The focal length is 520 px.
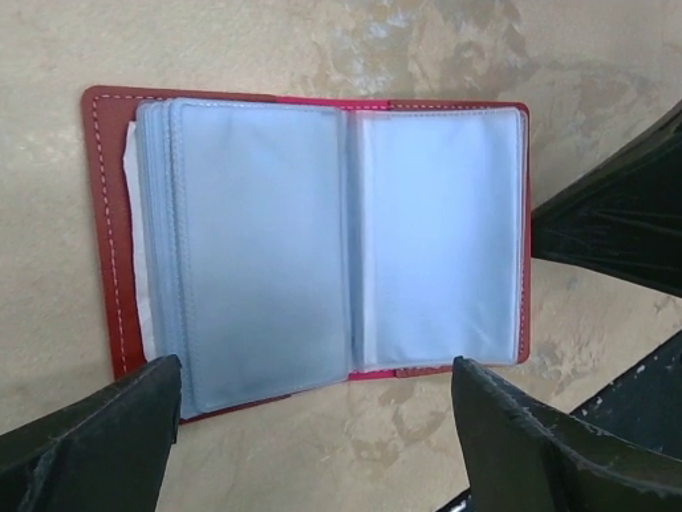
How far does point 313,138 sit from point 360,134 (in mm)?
19

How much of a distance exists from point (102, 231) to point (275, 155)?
0.182ft

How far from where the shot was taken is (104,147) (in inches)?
5.86

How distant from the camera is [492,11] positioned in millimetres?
222

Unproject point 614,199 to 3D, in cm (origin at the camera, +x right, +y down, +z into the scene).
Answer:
(10.2, -2.1, 19.2)

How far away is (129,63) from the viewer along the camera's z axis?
15.1cm

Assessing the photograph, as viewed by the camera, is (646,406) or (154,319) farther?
(646,406)

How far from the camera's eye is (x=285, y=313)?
0.169m

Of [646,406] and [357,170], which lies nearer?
[357,170]

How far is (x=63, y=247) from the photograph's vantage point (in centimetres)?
14.6

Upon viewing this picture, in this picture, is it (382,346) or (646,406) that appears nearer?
(382,346)

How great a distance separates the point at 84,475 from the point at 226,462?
94 millimetres

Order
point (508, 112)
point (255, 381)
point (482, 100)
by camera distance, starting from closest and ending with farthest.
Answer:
1. point (255, 381)
2. point (508, 112)
3. point (482, 100)

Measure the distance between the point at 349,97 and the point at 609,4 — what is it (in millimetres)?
164

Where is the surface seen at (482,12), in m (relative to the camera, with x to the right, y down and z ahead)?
(0.059, -0.101, 0.219)

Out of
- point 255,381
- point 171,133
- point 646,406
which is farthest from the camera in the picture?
point 646,406

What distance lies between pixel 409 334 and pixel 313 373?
3.9 centimetres

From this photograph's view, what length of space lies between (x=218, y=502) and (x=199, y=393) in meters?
0.049

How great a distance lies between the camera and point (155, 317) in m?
0.154

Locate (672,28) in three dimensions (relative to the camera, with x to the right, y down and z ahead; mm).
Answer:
(185, -127, 293)

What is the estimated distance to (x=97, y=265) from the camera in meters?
0.151

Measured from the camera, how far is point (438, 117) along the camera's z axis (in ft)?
0.613

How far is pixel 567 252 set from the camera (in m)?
0.213
